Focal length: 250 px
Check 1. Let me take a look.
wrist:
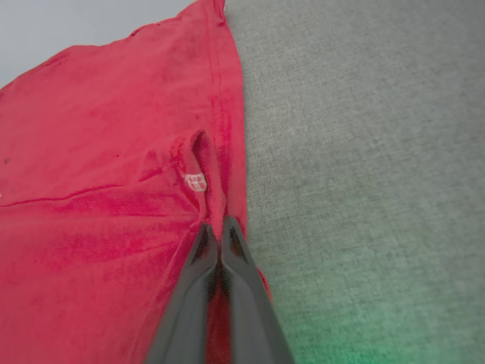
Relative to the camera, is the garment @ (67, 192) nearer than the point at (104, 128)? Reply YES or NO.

YES

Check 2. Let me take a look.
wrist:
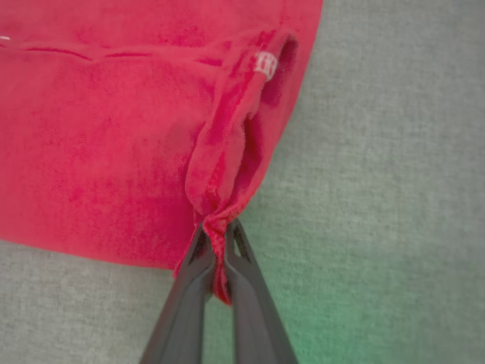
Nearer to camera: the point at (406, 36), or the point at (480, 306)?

the point at (480, 306)

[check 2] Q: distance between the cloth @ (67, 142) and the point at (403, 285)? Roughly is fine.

~6 inches

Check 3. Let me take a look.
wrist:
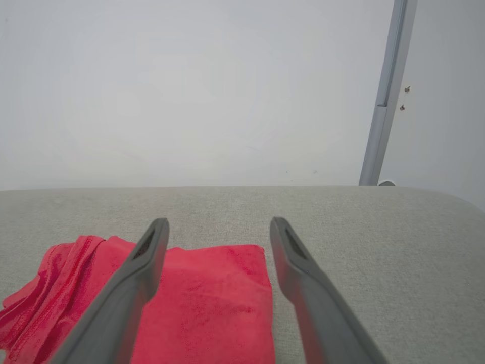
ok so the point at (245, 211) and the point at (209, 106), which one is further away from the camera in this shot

the point at (209, 106)

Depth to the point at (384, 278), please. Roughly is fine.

~10 inches

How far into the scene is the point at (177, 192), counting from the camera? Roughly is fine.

~16 inches

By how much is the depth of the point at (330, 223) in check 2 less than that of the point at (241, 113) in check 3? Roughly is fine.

18 inches

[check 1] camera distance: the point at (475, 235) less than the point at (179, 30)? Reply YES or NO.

YES

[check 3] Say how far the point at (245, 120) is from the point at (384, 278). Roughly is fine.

~16 inches

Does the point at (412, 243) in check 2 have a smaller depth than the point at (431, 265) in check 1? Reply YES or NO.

NO

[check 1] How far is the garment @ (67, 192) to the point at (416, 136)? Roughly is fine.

~6 inches

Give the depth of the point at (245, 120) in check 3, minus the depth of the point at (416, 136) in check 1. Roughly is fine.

18 inches

